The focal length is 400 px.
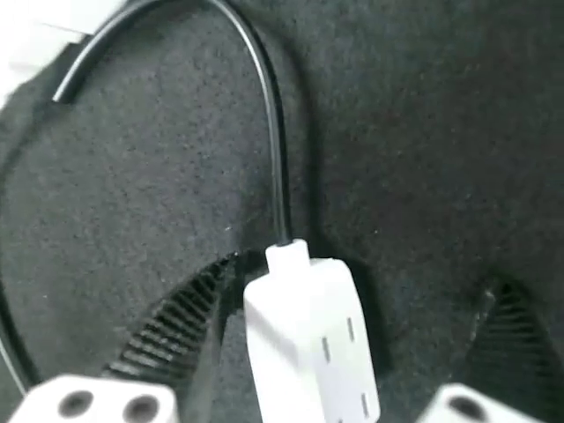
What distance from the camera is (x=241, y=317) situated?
12.5cm

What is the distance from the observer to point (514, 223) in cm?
10.0

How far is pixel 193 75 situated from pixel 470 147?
0.072 metres

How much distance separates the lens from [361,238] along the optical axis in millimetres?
110

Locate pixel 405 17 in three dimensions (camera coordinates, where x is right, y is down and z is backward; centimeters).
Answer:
(2.9, -4.3, -9.2)

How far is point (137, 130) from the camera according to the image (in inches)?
4.50

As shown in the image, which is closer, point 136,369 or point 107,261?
point 136,369

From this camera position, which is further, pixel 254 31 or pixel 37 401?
pixel 254 31

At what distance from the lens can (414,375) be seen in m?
0.119

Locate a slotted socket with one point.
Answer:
[308, 343]

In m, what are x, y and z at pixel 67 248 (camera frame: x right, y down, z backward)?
(-0.069, 0.014, -0.133)

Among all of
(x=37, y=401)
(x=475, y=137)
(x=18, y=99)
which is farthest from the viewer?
(x=18, y=99)

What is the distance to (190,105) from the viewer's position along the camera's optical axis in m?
0.109

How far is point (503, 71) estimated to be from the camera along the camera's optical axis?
0.091 meters

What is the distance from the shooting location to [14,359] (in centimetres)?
15.3

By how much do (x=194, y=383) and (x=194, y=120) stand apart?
0.066 meters

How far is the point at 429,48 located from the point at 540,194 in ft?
0.144

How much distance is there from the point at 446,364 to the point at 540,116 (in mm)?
71
